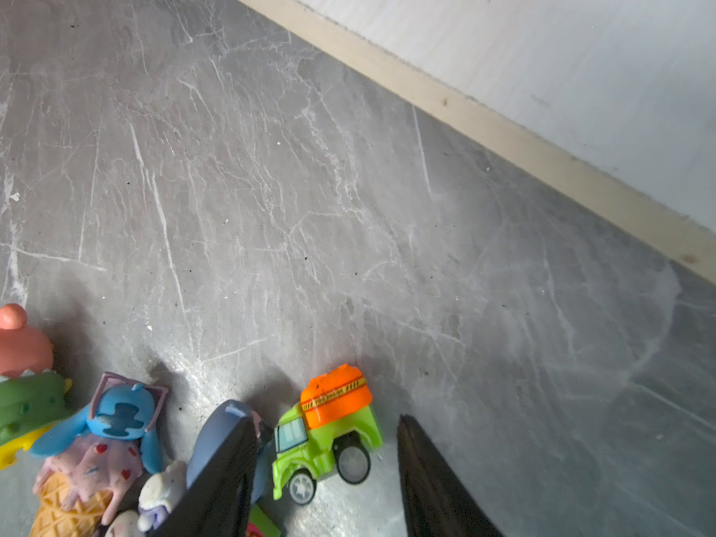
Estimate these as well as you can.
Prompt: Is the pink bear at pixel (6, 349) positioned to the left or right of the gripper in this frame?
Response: Left

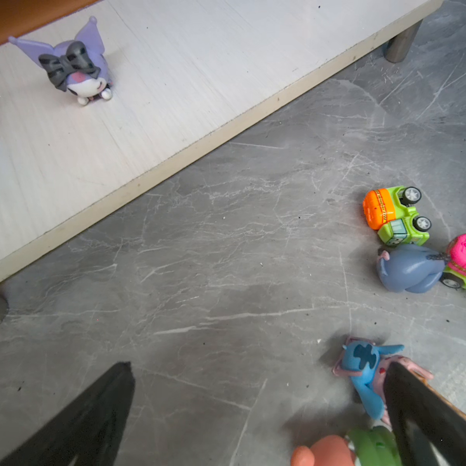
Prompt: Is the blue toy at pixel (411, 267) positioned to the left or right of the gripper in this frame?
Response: Right

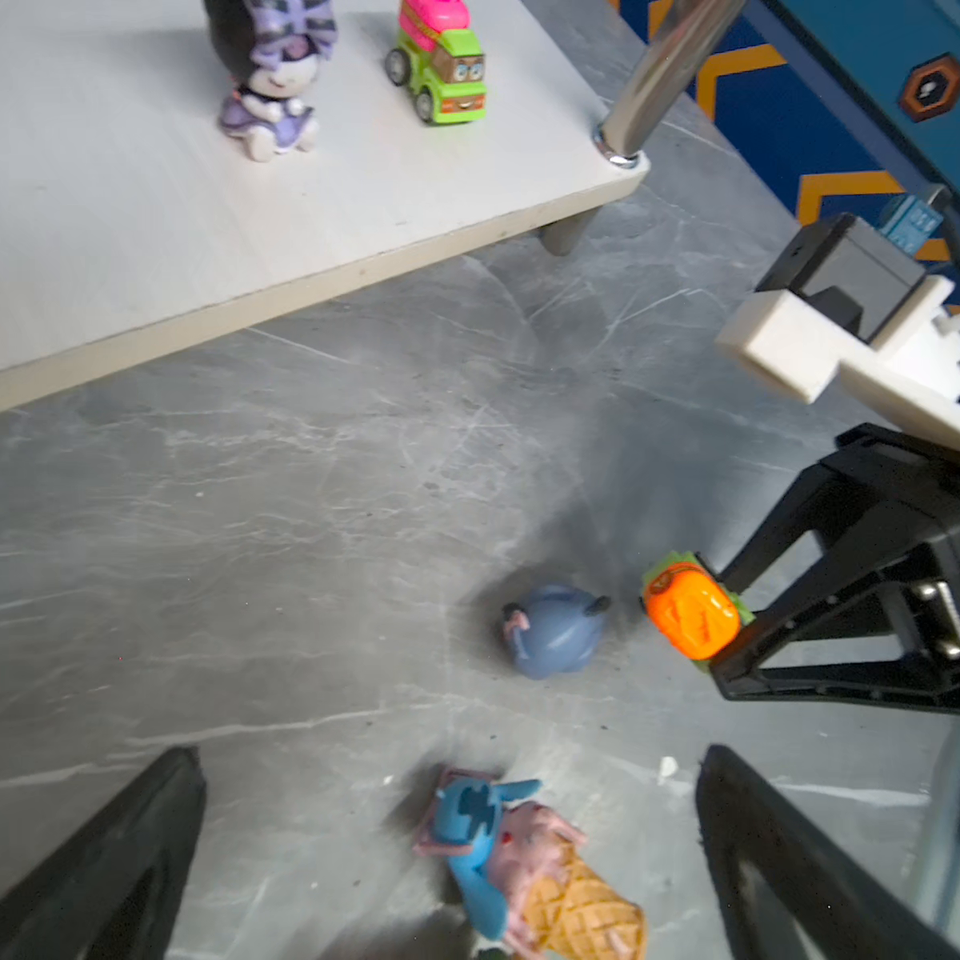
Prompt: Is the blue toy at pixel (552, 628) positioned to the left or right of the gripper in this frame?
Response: Right

